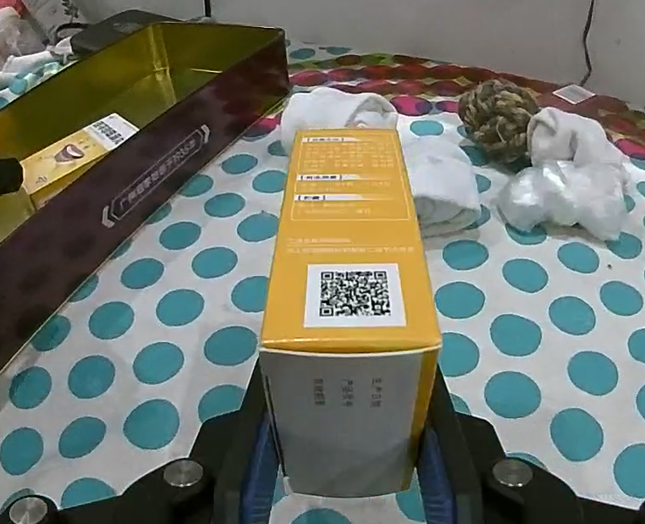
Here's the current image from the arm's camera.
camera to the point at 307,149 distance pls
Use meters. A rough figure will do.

roughly 0.13 m

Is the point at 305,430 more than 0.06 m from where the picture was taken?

yes

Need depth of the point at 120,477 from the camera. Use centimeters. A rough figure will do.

roughly 19 cm

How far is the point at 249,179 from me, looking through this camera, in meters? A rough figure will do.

roughly 0.33 m

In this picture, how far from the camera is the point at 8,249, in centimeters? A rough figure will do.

roughly 21 cm

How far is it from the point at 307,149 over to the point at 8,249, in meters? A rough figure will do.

roughly 0.17 m

